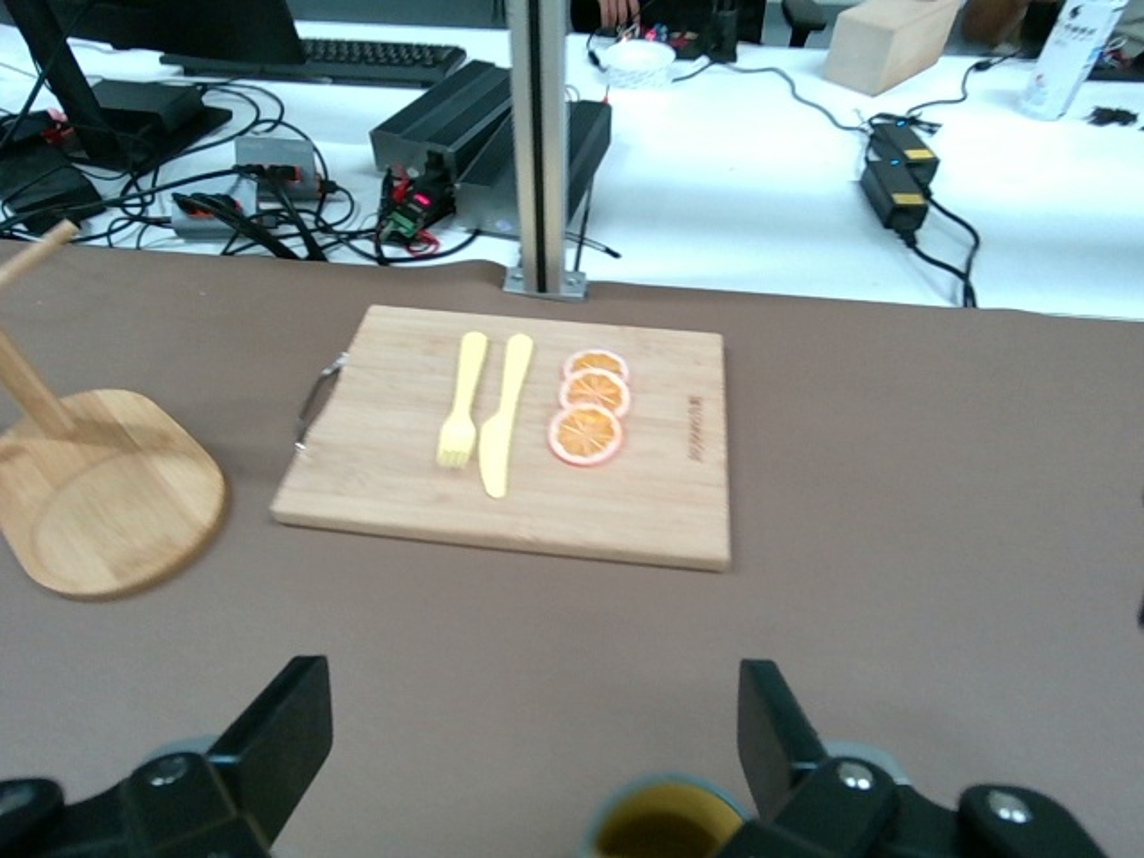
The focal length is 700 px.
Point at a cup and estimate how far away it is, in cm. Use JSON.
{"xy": [665, 814], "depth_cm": 30.7}
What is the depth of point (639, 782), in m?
0.394
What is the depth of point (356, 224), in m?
0.780
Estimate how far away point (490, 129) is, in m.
0.831
